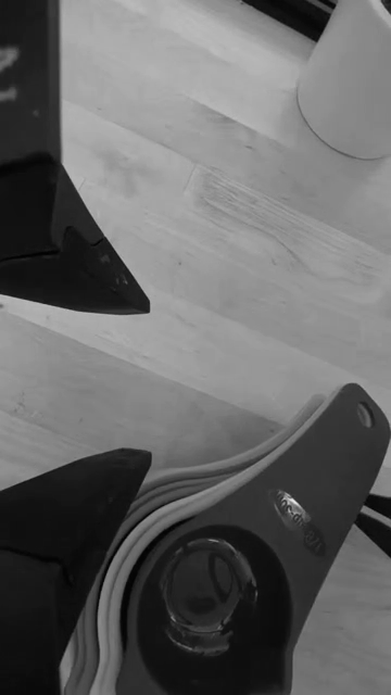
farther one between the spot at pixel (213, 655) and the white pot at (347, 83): The white pot at (347, 83).
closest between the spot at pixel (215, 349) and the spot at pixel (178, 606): The spot at pixel (178, 606).
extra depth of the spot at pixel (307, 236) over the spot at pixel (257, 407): 0.04m.
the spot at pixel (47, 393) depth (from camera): 0.18m.
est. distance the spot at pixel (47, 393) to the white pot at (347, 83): 0.26m.
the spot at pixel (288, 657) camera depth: 0.11m.
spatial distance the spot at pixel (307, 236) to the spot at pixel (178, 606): 0.22m.
